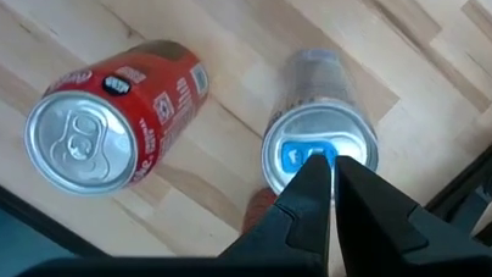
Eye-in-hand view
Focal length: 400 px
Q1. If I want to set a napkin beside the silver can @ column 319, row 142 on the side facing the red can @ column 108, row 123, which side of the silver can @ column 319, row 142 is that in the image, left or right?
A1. left

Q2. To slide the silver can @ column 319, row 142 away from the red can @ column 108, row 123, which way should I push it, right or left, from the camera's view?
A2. right

